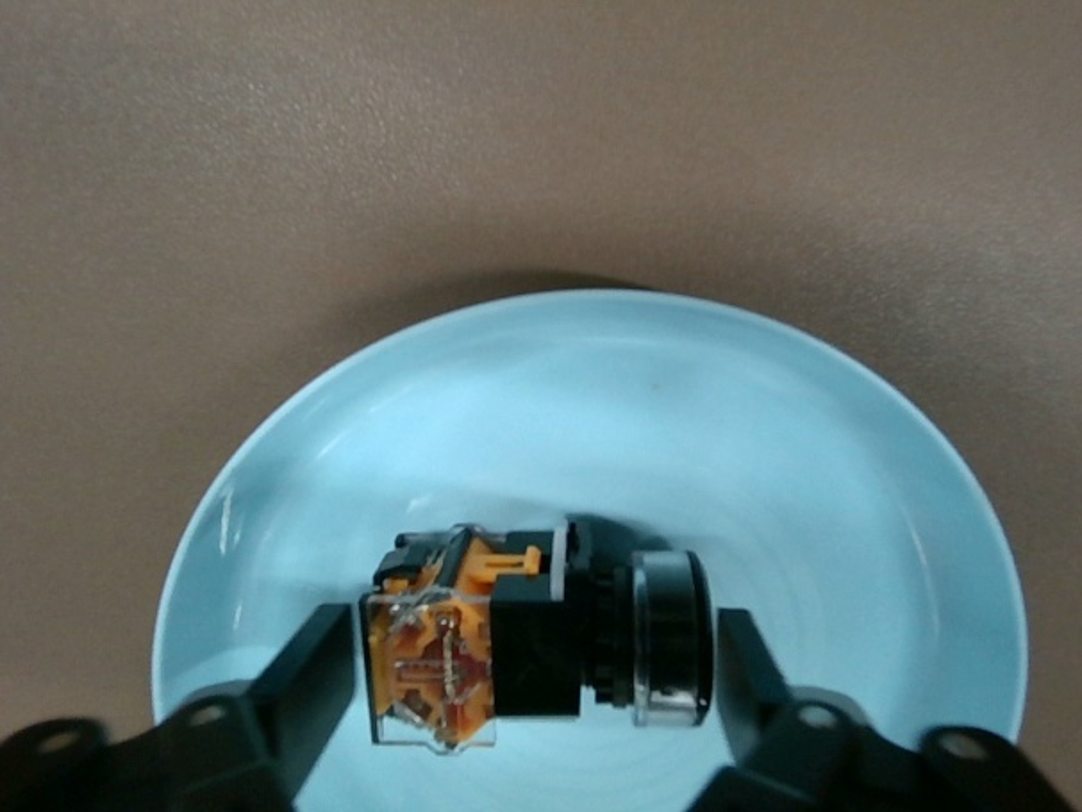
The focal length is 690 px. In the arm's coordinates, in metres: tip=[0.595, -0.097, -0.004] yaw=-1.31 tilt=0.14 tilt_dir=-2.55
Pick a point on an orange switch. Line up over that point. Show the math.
Orange switch: at (518, 645)
Spot straight below the gripper: (533, 645)
Offset right in the picture ~ -0.001 m
Offset up in the picture ~ 0.022 m
Picture right, in the arm's axes = (cos(yaw), sin(yaw)) = (cos(-1.31), sin(-1.31)) = (0.258, -0.966)
Picture up, in the arm's axes = (-sin(yaw), cos(yaw)) = (0.966, 0.258)
Move = offset right * picture right + offset up * picture up = -0.001 * (0.258, -0.966) + 0.022 * (0.966, 0.258) = (0.021, 0.007) m
New position = tip + move = (0.595, -0.097) + (0.021, 0.007) = (0.616, -0.090) m
Distance to move = sqrt(0.021**2 + 0.007**2) = 0.022 m
Lined up already (within 0.02 m)? 0.022 >= 0.02, so no
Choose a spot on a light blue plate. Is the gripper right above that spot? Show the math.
Light blue plate: at (624, 404)
Spot straight below the gripper: (533, 645)
Offset right in the picture ~ 0.022 m
Offset up in the picture ~ 0.062 m
Picture right, in the arm's axes = (cos(yaw), sin(yaw)) = (cos(-1.31), sin(-1.31)) = (0.258, -0.966)
Picture up, in the arm's axes = (-sin(yaw), cos(yaw)) = (0.966, 0.258)
Move = offset right * picture right + offset up * picture up = 0.022 * (0.258, -0.966) + 0.062 * (0.966, 0.258) = (0.066, -0.005) m
New position = tip + move = (0.595, -0.097) + (0.066, -0.005) = (0.661, -0.102) m
Distance to move = sqrt(0.066**2 + (-0.005)**2) = 0.066 m
Lined up (within 0.02 m)? 0.066 >= 0.02, so no
